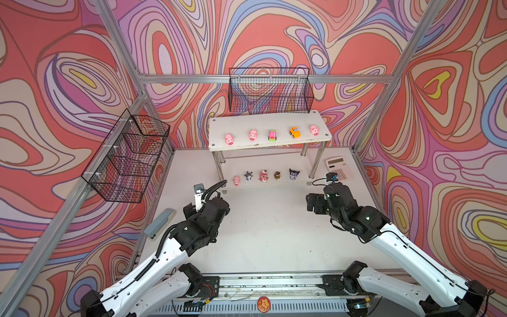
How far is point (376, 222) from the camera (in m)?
0.498
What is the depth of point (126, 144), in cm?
79.2
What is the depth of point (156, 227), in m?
0.849
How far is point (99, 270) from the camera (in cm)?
69.2
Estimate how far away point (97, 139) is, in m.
0.681
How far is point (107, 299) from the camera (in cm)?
40.4
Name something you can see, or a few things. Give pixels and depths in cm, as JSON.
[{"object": "pink green toy car", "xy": [272, 137], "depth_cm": 74.9}, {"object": "dark purple figure toy", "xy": [293, 174], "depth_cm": 96.2}, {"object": "orange toy car", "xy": [295, 134], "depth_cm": 77.5}]
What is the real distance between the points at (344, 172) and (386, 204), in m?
0.253
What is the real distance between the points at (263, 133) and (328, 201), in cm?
37.9
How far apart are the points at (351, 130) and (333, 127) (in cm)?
11.9
